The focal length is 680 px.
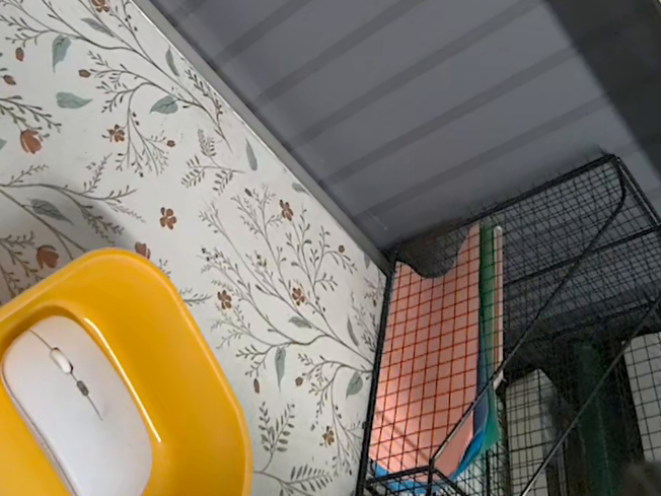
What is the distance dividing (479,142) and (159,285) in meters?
0.37

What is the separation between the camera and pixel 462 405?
583 mm

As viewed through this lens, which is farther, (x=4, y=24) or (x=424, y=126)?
(x=424, y=126)

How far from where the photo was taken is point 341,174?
2.361ft

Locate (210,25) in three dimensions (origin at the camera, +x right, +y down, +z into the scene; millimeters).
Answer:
(-115, -199, 619)

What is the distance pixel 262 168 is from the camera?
631 millimetres

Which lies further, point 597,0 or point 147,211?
point 597,0

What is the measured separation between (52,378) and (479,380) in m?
0.34

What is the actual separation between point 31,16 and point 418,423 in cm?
42.7

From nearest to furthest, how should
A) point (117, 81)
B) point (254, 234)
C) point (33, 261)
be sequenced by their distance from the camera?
1. point (33, 261)
2. point (117, 81)
3. point (254, 234)

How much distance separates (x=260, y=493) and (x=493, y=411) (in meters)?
0.19

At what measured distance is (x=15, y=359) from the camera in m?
0.38

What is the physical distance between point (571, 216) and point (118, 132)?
44.6 cm

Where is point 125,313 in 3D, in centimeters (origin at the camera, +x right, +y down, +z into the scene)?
(-12.7, 3.5, 42.4)

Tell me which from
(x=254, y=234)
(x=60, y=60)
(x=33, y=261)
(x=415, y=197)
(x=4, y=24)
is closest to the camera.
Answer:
(x=33, y=261)

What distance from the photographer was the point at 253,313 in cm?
56.4

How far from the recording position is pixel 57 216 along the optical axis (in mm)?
442

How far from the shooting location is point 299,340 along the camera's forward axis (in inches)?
23.64

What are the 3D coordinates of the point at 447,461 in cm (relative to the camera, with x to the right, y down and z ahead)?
(8.8, 14.7, 57.4)

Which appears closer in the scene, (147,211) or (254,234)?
(147,211)

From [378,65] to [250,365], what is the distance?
0.897 ft

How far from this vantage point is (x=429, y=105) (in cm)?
64.2

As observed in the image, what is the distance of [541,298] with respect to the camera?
2.568 ft
